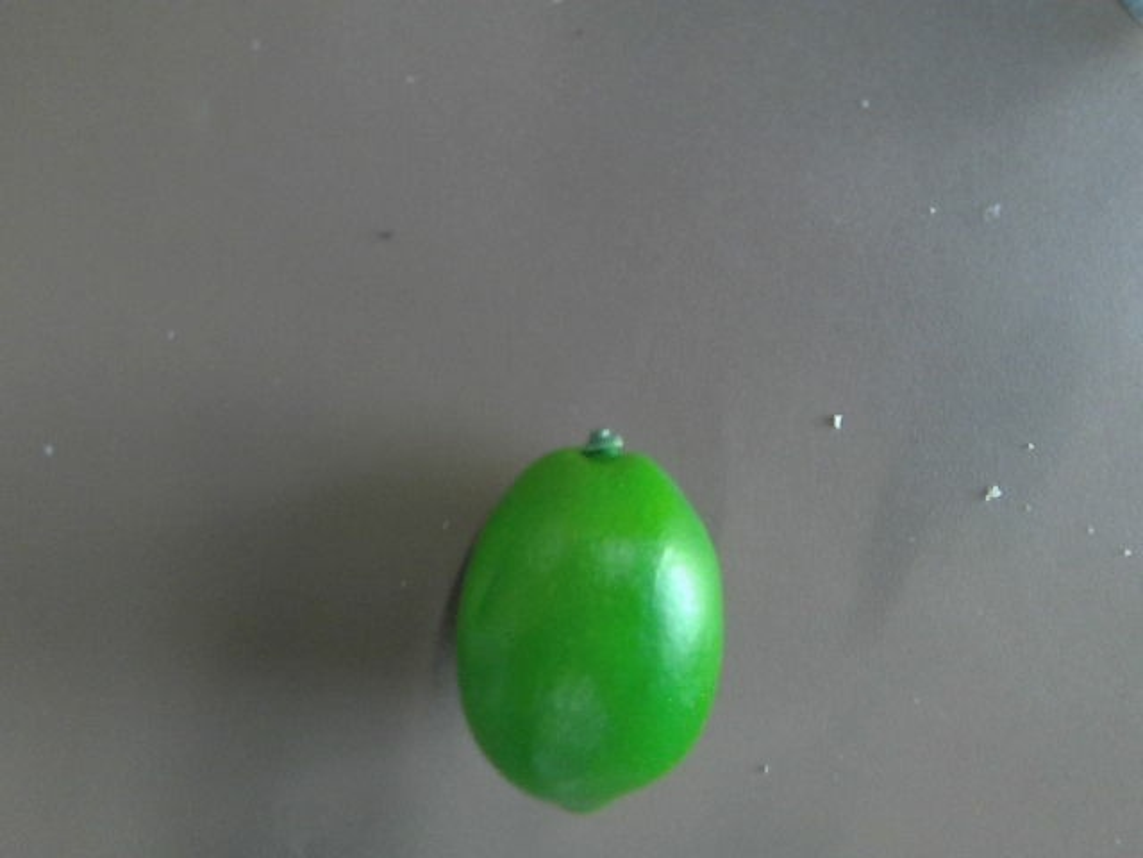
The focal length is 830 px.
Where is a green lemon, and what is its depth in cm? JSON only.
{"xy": [590, 624], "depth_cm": 14.2}
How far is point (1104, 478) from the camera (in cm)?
18.8
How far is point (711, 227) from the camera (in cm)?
17.4
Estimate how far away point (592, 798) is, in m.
0.15
